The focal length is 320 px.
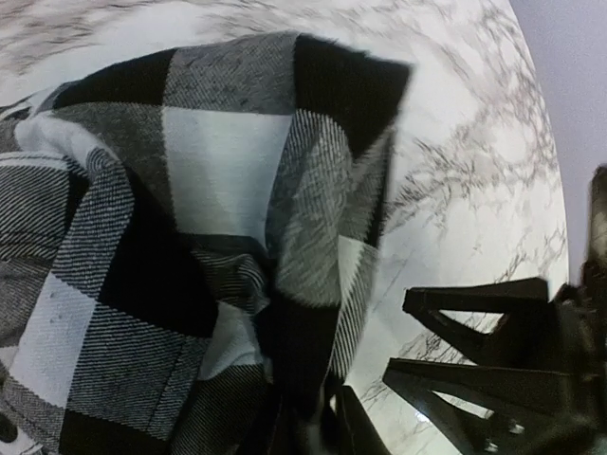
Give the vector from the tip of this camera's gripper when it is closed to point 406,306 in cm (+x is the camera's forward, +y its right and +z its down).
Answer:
(7.4, 5.2, -1.3)

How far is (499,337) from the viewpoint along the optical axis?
15.1 cm

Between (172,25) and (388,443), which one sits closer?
(172,25)

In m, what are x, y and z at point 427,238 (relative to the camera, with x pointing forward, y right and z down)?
(0.229, 0.088, 0.003)

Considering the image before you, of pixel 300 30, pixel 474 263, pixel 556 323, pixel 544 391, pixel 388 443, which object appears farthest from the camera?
pixel 474 263

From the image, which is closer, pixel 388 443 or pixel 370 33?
pixel 370 33

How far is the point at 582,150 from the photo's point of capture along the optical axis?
0.333 metres

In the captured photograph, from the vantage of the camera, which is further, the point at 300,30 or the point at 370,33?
the point at 370,33

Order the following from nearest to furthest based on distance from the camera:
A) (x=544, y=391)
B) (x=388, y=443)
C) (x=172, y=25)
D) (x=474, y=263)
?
(x=544, y=391) < (x=172, y=25) < (x=388, y=443) < (x=474, y=263)

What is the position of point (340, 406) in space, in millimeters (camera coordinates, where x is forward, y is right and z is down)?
(79, 8, 47)

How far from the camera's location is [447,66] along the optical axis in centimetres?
23.6

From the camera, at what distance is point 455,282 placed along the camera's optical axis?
0.248 metres

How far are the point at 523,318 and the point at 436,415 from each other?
0.069 meters

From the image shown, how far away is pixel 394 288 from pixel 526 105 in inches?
11.63

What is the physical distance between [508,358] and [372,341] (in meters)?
0.094

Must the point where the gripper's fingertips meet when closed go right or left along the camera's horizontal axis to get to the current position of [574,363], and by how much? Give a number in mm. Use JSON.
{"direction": "right", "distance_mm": 111}

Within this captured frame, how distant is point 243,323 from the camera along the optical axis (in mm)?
120

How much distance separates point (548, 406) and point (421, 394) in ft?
0.187

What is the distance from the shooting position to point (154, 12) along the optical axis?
5.33 inches

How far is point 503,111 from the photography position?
0.912ft

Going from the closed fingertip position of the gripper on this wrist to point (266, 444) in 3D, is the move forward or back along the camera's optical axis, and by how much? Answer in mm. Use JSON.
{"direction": "back", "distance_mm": 32}

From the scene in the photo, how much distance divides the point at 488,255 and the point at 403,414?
0.164 metres

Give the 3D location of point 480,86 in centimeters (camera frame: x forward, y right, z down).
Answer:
(25.9, 16.6, -14.3)

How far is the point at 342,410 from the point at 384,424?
19.1 cm

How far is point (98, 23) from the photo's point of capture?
0.401ft

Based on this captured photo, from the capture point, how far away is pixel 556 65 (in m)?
0.316

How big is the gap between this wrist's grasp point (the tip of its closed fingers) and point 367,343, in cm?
12.4
